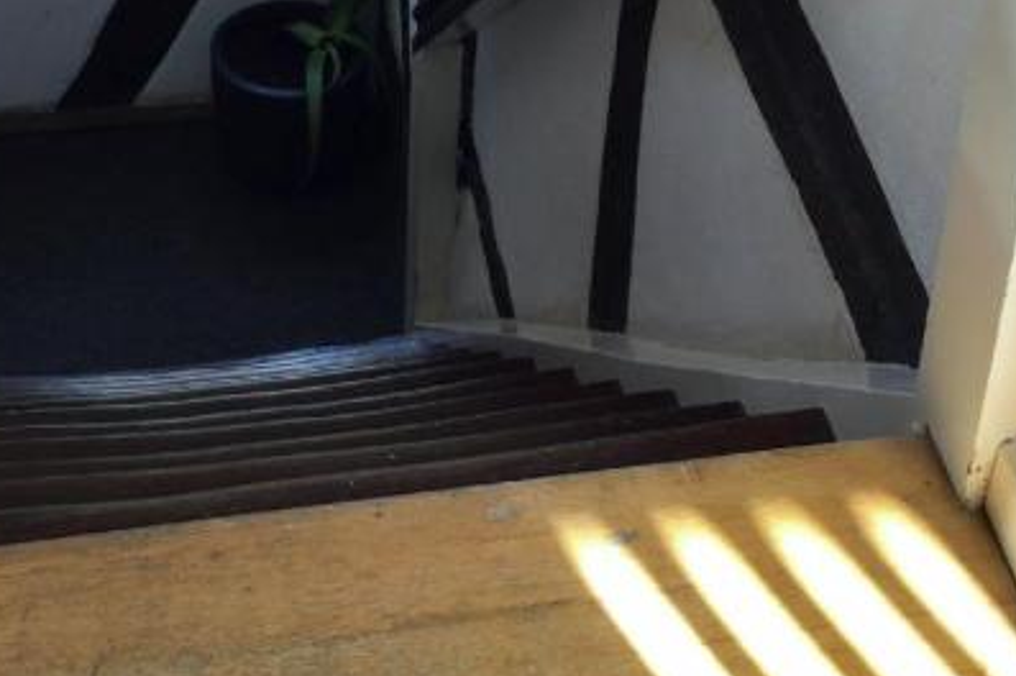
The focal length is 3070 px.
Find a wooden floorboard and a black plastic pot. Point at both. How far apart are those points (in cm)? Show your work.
Wooden floorboard: at (323, 651), depth ≈ 198.2 cm
Black plastic pot: at (282, 101), depth ≈ 475.6 cm
Gap in the image plane ≈ 37.5 cm
Depth gap = 475.6 - 198.2 = 277.4 cm
Total distance = sqrt(gap in the image plane^2 + depth gap^2) = sqrt(37.5^2 + 277.4^2) = 279.9 cm
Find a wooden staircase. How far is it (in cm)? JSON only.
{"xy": [236, 449], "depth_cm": 277.2}
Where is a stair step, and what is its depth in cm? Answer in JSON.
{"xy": [267, 495], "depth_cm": 223.6}
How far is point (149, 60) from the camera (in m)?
5.10
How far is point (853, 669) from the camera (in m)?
1.98
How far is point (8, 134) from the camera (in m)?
5.13
